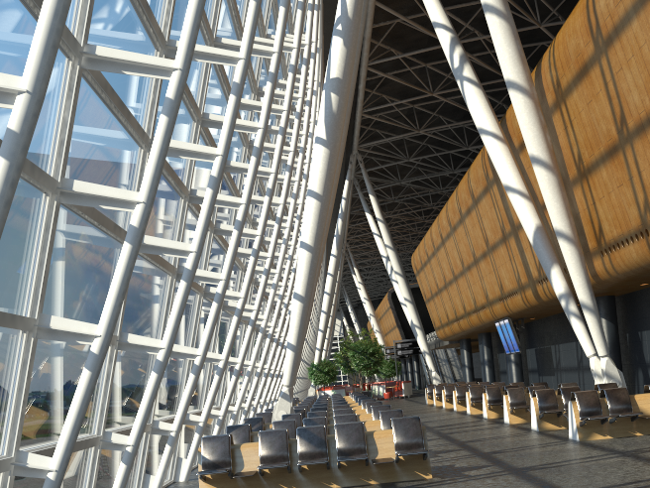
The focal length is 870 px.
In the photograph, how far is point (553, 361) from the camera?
31.0m

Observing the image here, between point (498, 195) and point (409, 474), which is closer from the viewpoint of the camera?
point (409, 474)

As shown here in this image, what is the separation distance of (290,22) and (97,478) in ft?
52.8

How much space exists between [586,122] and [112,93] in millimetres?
11798

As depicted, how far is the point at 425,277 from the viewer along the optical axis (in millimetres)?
45635

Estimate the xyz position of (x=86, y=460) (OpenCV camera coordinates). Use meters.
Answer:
(-2.59, 2.35, 9.34)

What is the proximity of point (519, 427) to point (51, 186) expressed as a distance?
14.9 meters

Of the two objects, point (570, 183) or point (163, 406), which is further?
point (570, 183)

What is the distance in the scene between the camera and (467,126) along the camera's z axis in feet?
194

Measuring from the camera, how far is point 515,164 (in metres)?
22.5

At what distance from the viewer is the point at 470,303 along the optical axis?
35861 mm

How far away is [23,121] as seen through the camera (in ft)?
14.7

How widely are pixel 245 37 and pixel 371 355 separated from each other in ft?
140

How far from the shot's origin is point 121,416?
1068cm

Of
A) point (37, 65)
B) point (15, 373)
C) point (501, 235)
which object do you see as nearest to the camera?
point (37, 65)

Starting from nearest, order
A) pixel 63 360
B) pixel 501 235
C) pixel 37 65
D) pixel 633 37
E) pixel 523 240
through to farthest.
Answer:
pixel 37 65, pixel 63 360, pixel 633 37, pixel 523 240, pixel 501 235

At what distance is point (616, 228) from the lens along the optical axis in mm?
17772

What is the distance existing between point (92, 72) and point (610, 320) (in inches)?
724

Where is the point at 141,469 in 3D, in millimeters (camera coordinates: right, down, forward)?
(-2609, 3184, 12141)

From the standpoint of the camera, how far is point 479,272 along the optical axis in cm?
3221

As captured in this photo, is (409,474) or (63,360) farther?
(409,474)

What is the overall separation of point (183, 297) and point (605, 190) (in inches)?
429

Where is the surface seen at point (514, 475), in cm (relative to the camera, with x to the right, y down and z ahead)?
(252, 306, 1128)
